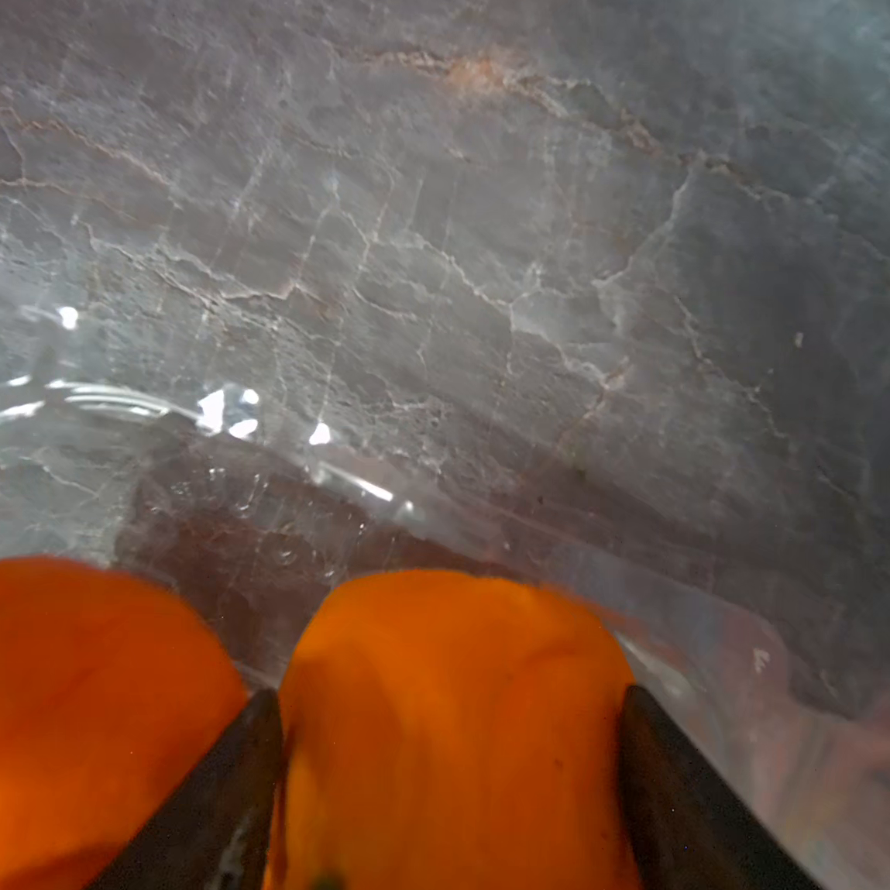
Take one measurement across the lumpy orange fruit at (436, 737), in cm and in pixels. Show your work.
Real span ~ 5.4 cm
Opposite edges: (286, 737), (616, 737)
Span in the image = 616 - 286 = 330 px
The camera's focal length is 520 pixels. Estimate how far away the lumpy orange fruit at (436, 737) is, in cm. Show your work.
Depth = focal length * real span / span in the image = 520 * 5.4 / 330 = 8.5 cm
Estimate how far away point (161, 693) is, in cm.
8.5
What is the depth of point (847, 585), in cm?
13.8
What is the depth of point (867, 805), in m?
0.137
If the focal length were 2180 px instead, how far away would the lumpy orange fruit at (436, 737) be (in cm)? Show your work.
Depth = focal length * real span / span in the image = 2180 * 5.4 / 330 = 35.7 cm
